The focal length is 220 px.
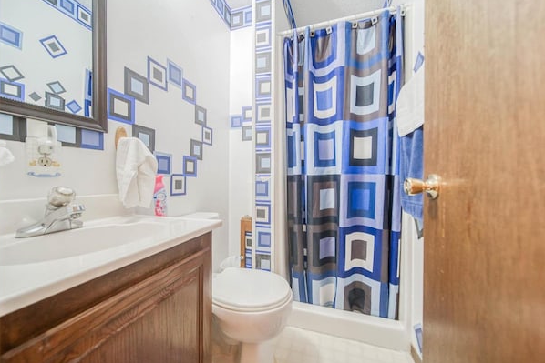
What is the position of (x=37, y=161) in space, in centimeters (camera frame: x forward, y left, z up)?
(63, 70, 6)

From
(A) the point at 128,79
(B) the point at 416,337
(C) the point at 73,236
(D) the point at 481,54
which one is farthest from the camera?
(B) the point at 416,337

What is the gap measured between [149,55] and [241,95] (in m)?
0.76

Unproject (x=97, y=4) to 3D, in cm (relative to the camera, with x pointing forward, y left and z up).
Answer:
(79, 65, 66)

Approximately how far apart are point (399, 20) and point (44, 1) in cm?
158

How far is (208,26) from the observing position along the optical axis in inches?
57.4

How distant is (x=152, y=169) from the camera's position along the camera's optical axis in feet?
2.92

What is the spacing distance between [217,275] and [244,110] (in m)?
1.21

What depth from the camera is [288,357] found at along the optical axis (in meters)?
1.16

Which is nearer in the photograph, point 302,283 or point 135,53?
point 135,53

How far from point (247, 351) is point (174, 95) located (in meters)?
1.35

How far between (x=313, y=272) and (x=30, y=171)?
143 cm

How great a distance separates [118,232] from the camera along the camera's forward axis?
748 millimetres

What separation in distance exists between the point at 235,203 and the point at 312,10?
1.64 metres

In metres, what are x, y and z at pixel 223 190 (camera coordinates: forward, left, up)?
(1.67, 0.38, -0.07)

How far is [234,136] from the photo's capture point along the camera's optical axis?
68.7 inches

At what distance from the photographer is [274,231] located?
1391 millimetres

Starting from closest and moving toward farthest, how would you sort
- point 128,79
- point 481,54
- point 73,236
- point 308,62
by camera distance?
point 481,54 → point 73,236 → point 128,79 → point 308,62

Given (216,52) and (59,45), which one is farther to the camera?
(216,52)

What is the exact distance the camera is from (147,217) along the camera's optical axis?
864 mm

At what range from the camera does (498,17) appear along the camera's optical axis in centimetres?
32

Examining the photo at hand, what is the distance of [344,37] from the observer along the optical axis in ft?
4.42
